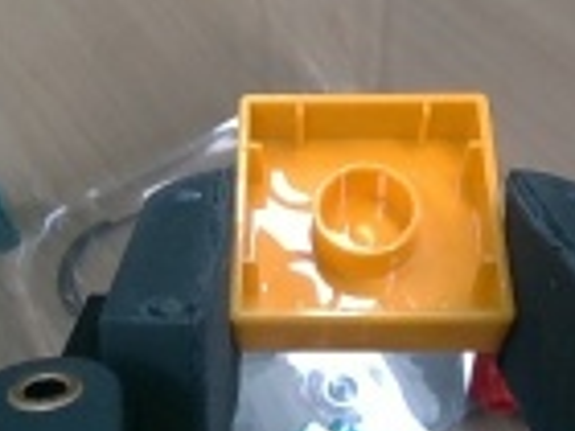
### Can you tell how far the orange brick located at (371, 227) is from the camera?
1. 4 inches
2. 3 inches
1

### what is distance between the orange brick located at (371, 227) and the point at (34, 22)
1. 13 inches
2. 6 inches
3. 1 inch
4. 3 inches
2

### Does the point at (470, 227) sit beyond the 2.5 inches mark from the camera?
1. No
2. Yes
2

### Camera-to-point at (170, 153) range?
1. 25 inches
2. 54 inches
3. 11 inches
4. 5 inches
3

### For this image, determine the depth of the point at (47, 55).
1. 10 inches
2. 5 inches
1

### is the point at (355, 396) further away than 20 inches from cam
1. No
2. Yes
1

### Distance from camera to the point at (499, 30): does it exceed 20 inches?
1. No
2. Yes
1

